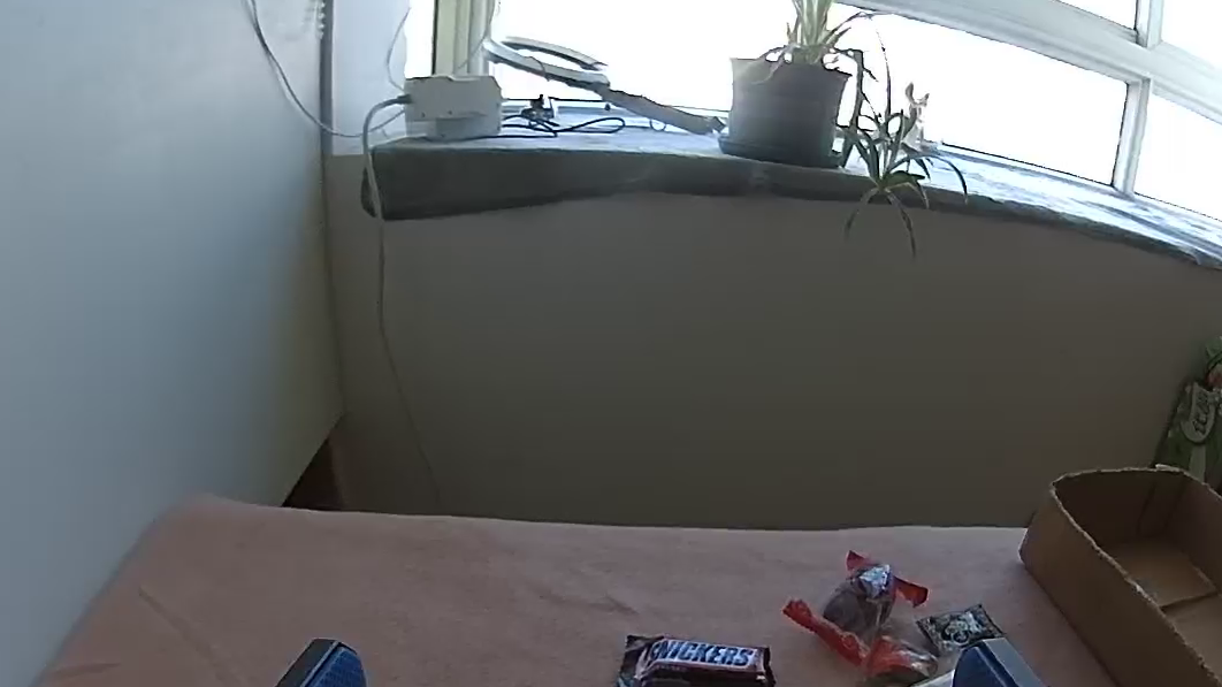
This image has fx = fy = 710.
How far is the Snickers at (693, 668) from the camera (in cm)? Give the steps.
Real size ≈ 7.9 cm
Endpoints: (619, 664), (774, 673)
Size in pixels = √((774 - 619)² + (673 - 664)²) = 155 px
Depth = focal length × real size / size in pixels = 710 × 7.9 / 155 = 36.2 cm
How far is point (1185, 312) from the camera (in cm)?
81.2
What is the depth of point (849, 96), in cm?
69.9
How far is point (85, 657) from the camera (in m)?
0.294
